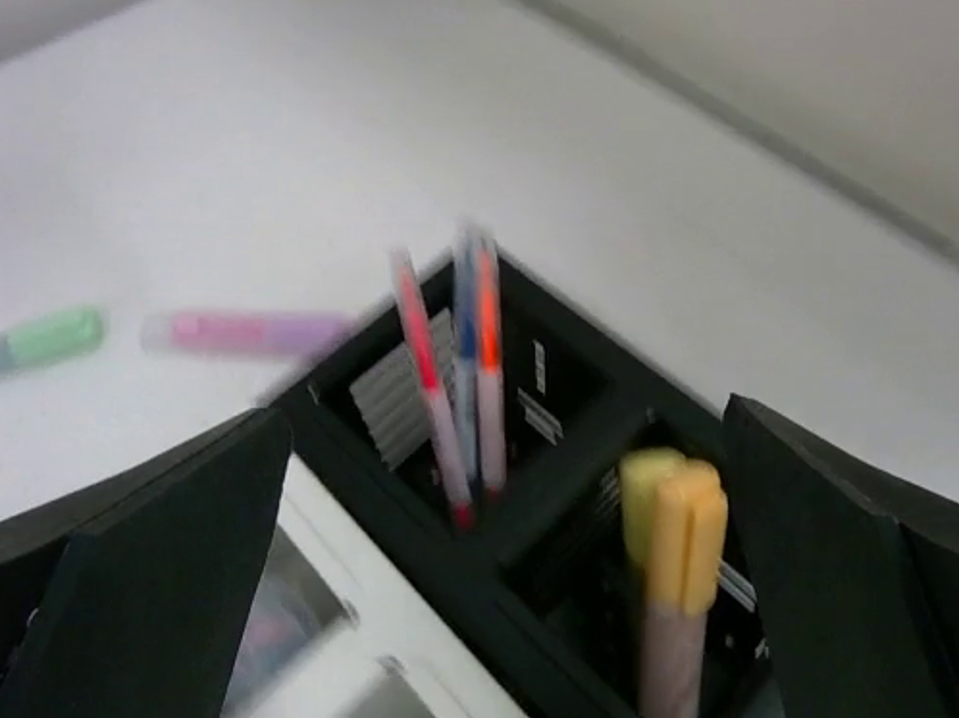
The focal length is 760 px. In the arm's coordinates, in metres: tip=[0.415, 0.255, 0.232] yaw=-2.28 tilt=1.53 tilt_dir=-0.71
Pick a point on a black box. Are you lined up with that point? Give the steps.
Black box: at (530, 570)
Going straight down, the gripper lands at: (525, 591)
Error right in the image ~ 0.002 m
Error up in the image ~ 0.012 m
Image right, in the arm's axes = (cos(yaw), sin(yaw)) = (cos(-2.28), sin(-2.28)) = (-0.651, -0.759)
Image up, in the arm's axes = (-sin(yaw), cos(yaw)) = (0.759, -0.651)
Move = error right * image right + error up * image up = 0.002 * (-0.651, -0.759) + 0.012 * (0.759, -0.651) = (0.008, -0.009) m
Target = tip + move = (0.415, 0.255) + (0.008, -0.009) = (0.423, 0.246) m
Length of the move = sqrt(0.008**2 + (-0.009)**2) = 0.012 m
Lined up (within 0.02 m)? 0.012 < 0.02, so yes
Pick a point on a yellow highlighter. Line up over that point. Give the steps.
Yellow highlighter: at (692, 507)
Going straight down, the gripper lands at: (525, 591)
Error right in the image ~ 0.050 m
Error up in the image ~ 0.018 m
Image right, in the arm's axes = (cos(yaw), sin(yaw)) = (cos(-2.28), sin(-2.28)) = (-0.651, -0.759)
Image up, in the arm's axes = (-sin(yaw), cos(yaw)) = (0.759, -0.651)
Move = error right * image right + error up * image up = 0.050 * (-0.651, -0.759) + 0.018 * (0.759, -0.651) = (-0.019, -0.050) m
Target = tip + move = (0.415, 0.255) + (-0.019, -0.050) = (0.396, 0.205) m
Length of the move = sqrt((-0.019)**2 + (-0.050)**2) = 0.053 m
Lined up already (within 0.02 m)? 0.053 >= 0.02, so no
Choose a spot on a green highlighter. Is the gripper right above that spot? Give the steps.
Green highlighter: at (58, 335)
Going straight down, the gripper lands at: (525, 591)
Error right in the image ~ -0.265 m
Error up in the image ~ 0.177 m
Image right, in the arm's axes = (cos(yaw), sin(yaw)) = (cos(-2.28), sin(-2.28)) = (-0.651, -0.759)
Image up, in the arm's axes = (-sin(yaw), cos(yaw)) = (0.759, -0.651)
Move = error right * image right + error up * image up = -0.265 * (-0.651, -0.759) + 0.177 * (0.759, -0.651) = (0.307, 0.086) m
Target = tip + move = (0.415, 0.255) + (0.307, 0.086) = (0.722, 0.341) m
Length of the move = sqrt(0.307**2 + 0.086**2) = 0.319 m
Lined up (within 0.02 m)? 0.319 >= 0.02, so no
